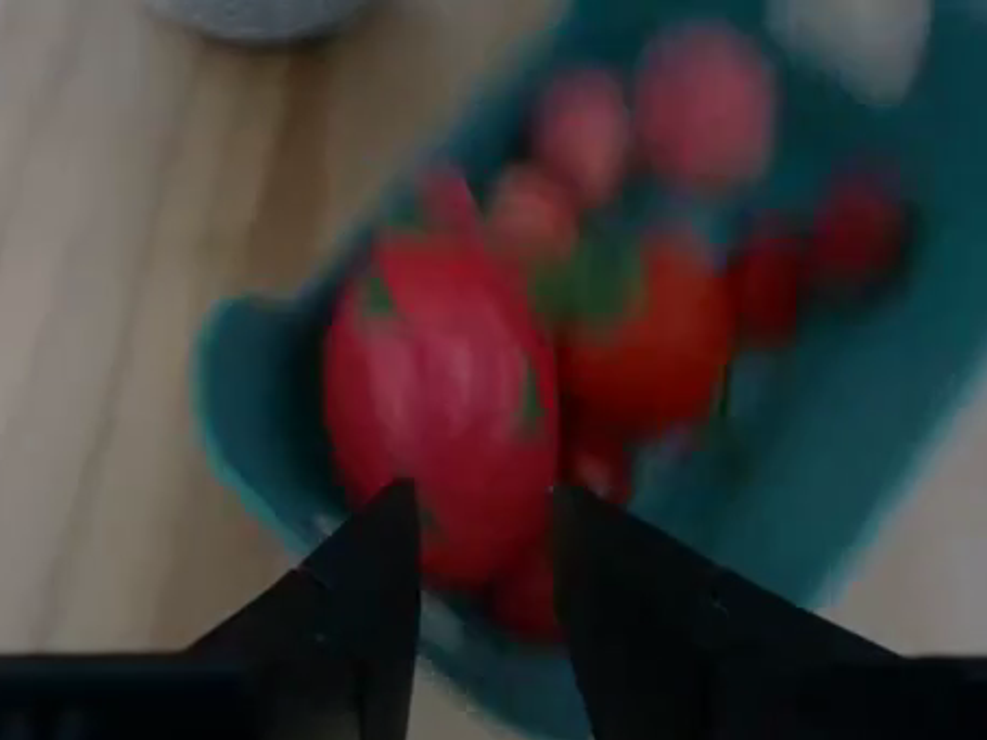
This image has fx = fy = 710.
**Question:** After a quarter turn clockwise of the image, which of the red strawberry @ [580, 142] or the bigger red fruit @ [441, 393] lies closer to the left edge?
**Answer:** the bigger red fruit

**Question:** Sorting the bigger red fruit @ [441, 393] and the red strawberry @ [580, 142] by pixel row counted from the top, largest first, which ends up first in the list: the red strawberry @ [580, 142] or the bigger red fruit @ [441, 393]?
**Answer:** the bigger red fruit

